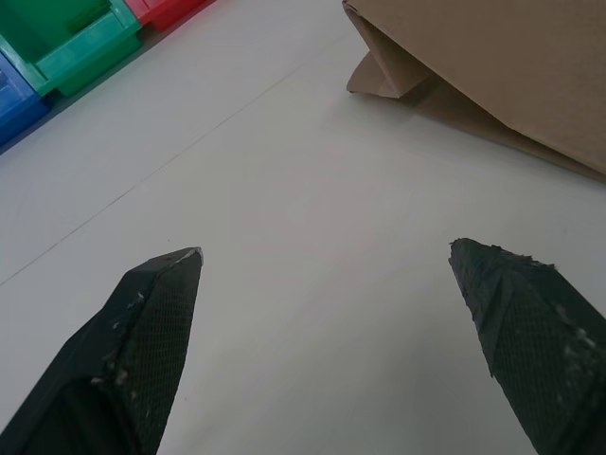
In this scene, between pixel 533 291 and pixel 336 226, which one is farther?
pixel 336 226

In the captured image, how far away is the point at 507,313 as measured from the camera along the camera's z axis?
75mm

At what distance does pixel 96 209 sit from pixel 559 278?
30.7cm

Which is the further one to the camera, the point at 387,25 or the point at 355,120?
the point at 355,120

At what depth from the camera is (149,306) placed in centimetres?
6.7

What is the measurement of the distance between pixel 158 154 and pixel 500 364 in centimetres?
29.2

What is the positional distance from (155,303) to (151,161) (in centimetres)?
26.1

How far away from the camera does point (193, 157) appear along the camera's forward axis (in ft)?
0.944

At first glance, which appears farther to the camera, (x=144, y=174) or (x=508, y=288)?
(x=144, y=174)

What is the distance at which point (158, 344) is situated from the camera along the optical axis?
0.071 meters

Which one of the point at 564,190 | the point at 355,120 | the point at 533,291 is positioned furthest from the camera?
the point at 355,120

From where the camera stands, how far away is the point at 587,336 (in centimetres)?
5.8

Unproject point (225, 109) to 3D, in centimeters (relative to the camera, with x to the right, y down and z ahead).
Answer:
(-6.4, -9.8, 30.9)

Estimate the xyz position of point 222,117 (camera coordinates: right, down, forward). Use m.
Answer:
(-0.066, -0.090, 0.304)

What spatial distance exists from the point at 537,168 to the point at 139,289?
187 millimetres

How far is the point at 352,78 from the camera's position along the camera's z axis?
0.240m

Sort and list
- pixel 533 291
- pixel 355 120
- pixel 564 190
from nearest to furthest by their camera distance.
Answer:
1. pixel 533 291
2. pixel 564 190
3. pixel 355 120

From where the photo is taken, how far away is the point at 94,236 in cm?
27.5

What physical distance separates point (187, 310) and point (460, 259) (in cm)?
6.9

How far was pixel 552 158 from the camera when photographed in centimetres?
17.9

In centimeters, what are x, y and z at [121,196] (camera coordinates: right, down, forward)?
(-14.2, -2.4, 29.1)

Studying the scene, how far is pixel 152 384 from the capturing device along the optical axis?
68 millimetres

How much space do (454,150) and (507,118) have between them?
3.2 cm
